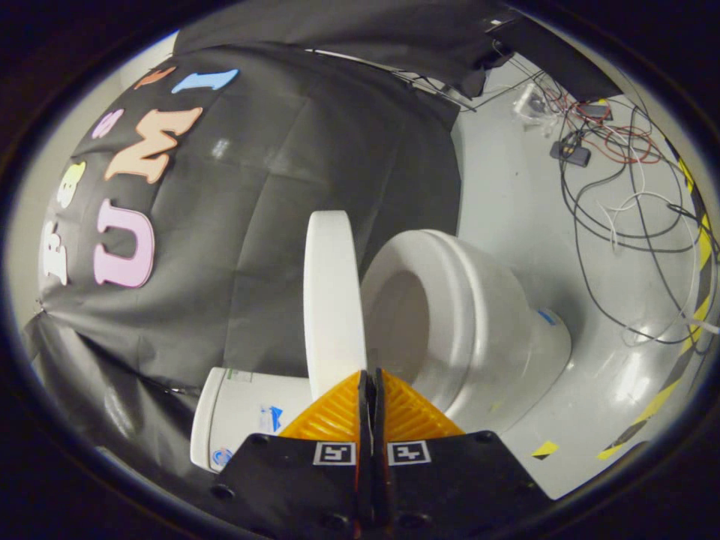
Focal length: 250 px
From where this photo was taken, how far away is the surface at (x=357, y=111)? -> 66.0 cm
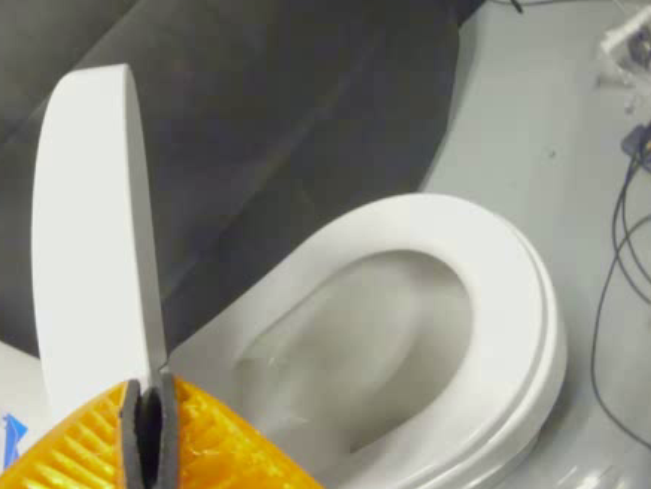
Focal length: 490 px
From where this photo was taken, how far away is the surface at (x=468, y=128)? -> 100.9 cm
